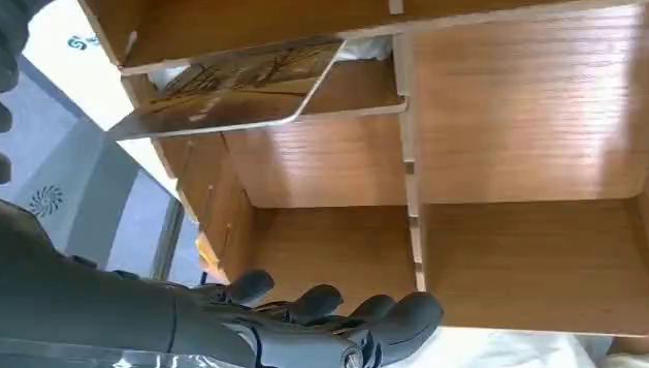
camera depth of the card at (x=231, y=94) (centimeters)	11
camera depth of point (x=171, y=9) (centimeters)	16
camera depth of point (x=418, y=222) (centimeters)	17
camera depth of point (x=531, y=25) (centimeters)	16
